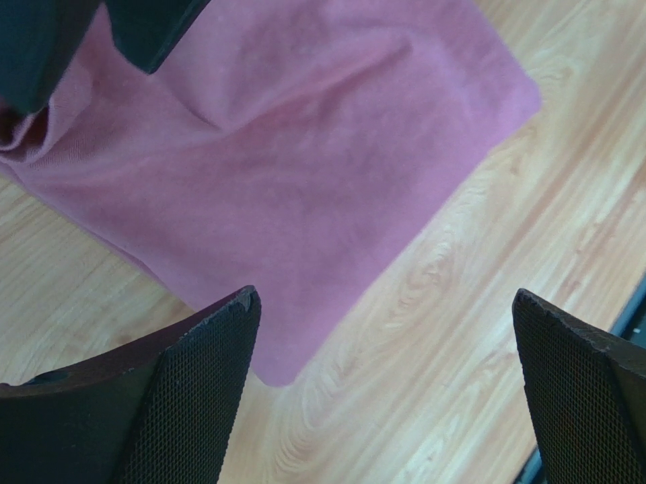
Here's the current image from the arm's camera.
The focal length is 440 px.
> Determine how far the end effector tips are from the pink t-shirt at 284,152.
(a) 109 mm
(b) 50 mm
(a) 109 mm
